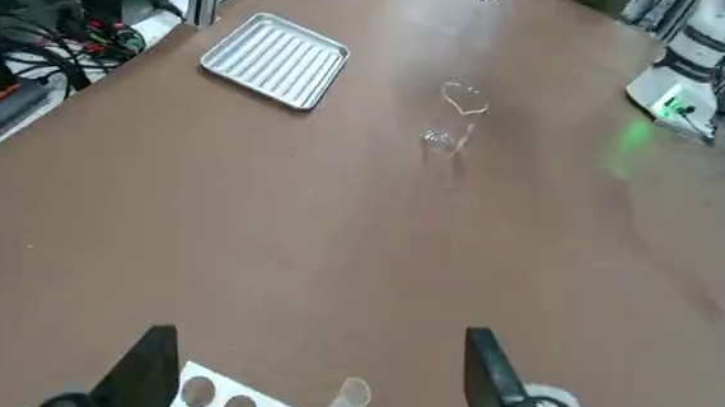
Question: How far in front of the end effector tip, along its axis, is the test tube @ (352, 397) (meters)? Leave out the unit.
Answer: 0.137

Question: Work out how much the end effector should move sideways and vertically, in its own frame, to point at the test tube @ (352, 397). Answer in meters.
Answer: right: 0.007, down: 0.106

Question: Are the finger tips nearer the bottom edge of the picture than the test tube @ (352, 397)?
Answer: no

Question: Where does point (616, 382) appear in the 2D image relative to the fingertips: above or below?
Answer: below

